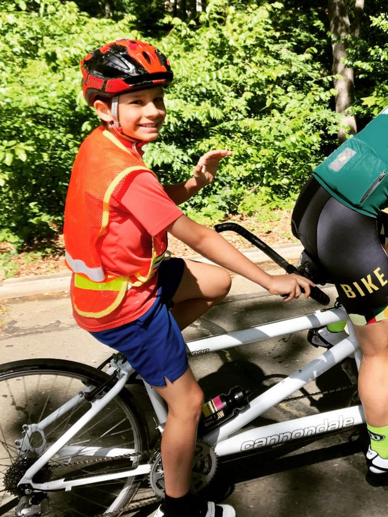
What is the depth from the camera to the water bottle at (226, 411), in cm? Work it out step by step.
Opposite edges: (198, 426), (249, 393)
Actual size across the view ≈ 27.8 cm
Apparent size = √((249 − 198)² + (426 − 393)²) = 61 px
Focal length ≈ 540 px
Depth = focal length × actual size / apparent size = 540 × 27.8 / 61 = 246.1 cm
